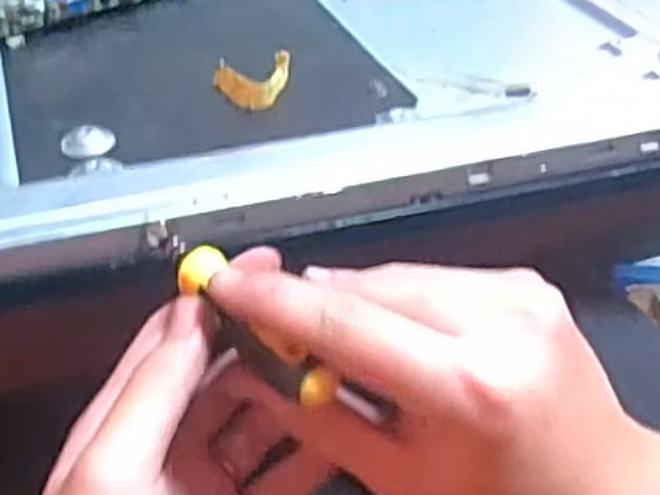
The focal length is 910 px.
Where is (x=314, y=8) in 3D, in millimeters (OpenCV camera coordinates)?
(-9, -138, 523)

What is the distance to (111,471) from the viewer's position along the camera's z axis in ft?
0.838

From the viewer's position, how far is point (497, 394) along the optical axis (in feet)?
0.806

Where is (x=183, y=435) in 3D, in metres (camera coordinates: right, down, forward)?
(-0.052, 0.066, 0.320)

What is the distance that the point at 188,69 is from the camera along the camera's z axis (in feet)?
1.499

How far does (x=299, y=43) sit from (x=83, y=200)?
180mm

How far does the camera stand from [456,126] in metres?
0.410

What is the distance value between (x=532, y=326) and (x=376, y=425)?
59 millimetres

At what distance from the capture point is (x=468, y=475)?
10.11 inches

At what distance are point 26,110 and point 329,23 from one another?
0.177 metres

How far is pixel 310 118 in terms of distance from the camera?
0.417m

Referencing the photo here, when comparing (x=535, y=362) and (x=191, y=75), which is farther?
(x=191, y=75)

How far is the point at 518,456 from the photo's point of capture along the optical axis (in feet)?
0.820

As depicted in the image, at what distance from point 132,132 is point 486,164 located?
0.156 metres

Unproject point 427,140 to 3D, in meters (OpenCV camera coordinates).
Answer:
(0.042, -0.046, 0.393)

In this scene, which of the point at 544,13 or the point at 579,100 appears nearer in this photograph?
the point at 579,100

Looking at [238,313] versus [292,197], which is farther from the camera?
[292,197]

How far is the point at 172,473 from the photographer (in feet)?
1.032

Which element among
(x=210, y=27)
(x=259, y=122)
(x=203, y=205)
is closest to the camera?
(x=203, y=205)

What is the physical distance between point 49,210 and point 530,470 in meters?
0.202

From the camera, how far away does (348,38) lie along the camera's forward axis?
48.8cm

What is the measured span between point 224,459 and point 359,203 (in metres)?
0.114

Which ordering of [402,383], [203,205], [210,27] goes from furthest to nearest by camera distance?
1. [210,27]
2. [203,205]
3. [402,383]
